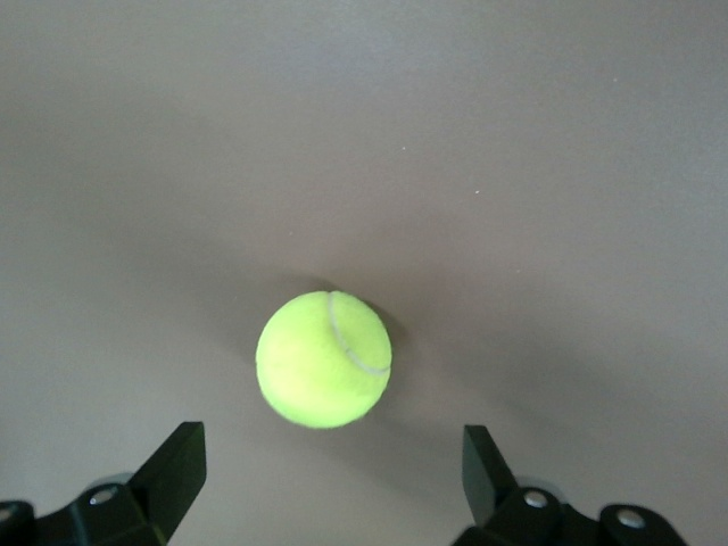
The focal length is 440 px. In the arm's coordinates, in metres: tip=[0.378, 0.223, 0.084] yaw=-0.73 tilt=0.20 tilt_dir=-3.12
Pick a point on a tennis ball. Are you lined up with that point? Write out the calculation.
Tennis ball: pixel (324, 349)
Where the gripper would land: (349, 401)
Error right in the image ≈ -0.010 m
Error up in the image ≈ 0.023 m
Image right, in the arm's axes = (cos(yaw), sin(yaw)) = (cos(-0.73), sin(-0.73)) = (0.745, -0.667)
Image up, in the arm's axes = (-sin(yaw), cos(yaw)) = (0.667, 0.745)
Move = error right · image right + error up · image up = -0.010 · (0.745, -0.667) + 0.023 · (0.667, 0.745) = (0.008, 0.024) m
New position = tip + move = (0.378, 0.223) + (0.008, 0.024) = (0.386, 0.247) m
Distance to move = √(0.008² + 0.024²) = 0.025 m
Lined up (within 0.02 m)? 0.025 ≥ 0.02, so no
